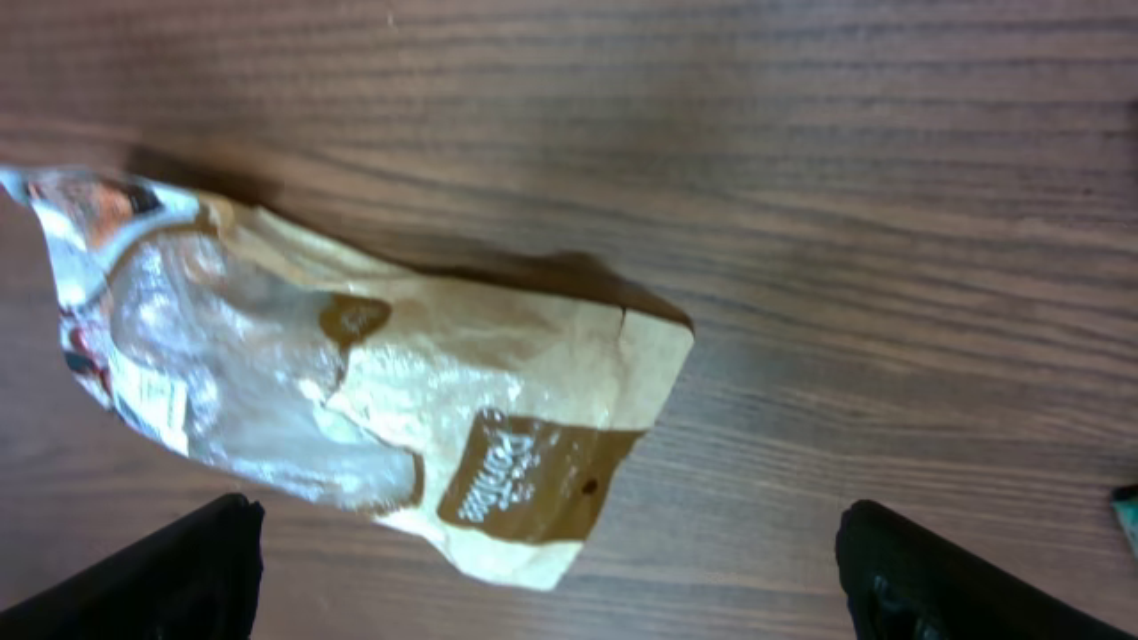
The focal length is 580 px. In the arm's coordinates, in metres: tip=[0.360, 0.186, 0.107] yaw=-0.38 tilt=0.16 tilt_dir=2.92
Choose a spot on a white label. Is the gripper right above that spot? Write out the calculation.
White label: at (148, 392)
Where the gripper would land: (618, 276)
Offset right in the picture ≈ -0.167 m
Offset up in the picture ≈ -0.043 m
Picture right, in the arm's axes = (cos(yaw), sin(yaw)) = (cos(-0.38), sin(-0.38)) = (0.929, -0.371)
Picture up, in the arm's axes = (-sin(yaw), cos(yaw)) = (0.371, 0.929)
Move = offset right × picture right + offset up × picture up = -0.167 × (0.929, -0.371) + (-0.043) × (0.371, 0.929) = (-0.171, 0.022) m
New position = tip + move = (0.360, 0.186) + (-0.171, 0.022) = (0.189, 0.208) m
Distance to move = √((-0.171)² + 0.022²) = 0.172 m
Lined up (within 0.02 m)? 0.172 ≥ 0.02, so no
